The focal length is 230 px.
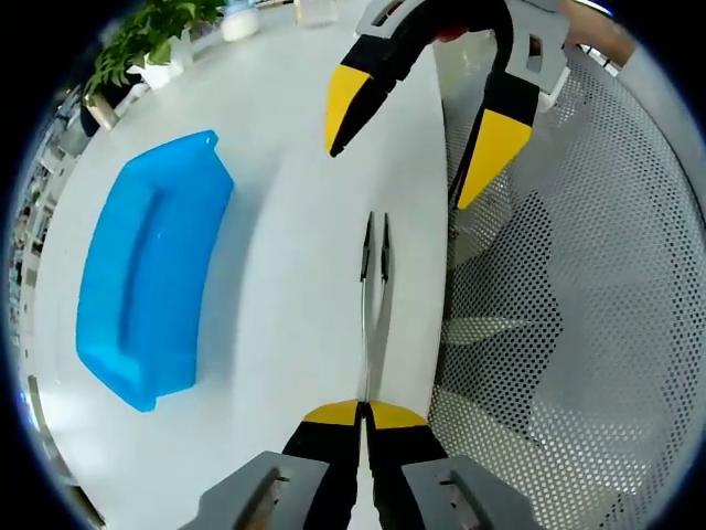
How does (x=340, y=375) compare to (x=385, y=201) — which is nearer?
(x=340, y=375)

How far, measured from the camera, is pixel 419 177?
0.160m

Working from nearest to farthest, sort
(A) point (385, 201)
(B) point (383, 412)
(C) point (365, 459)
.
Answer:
(B) point (383, 412), (C) point (365, 459), (A) point (385, 201)

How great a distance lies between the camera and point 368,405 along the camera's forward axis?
0.332ft

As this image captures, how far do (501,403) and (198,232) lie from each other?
22.8 centimetres

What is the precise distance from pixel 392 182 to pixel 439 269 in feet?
0.236

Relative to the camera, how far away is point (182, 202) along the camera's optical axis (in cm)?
9.6

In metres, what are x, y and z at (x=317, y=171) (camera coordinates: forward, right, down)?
(0.156, -0.037, -0.086)

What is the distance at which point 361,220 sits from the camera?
0.490ft

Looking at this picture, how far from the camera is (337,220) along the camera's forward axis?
14.9 cm

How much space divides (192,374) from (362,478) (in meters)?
0.132

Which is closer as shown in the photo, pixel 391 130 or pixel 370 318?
pixel 370 318

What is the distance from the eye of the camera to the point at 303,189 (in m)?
0.153

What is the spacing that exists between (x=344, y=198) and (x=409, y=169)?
0.057m

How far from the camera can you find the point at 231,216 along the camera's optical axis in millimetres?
146

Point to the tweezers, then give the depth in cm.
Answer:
[364, 366], 13.1 cm

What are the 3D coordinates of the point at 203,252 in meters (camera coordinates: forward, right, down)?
(0.127, -0.109, -0.023)

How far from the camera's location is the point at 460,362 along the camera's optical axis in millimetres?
150
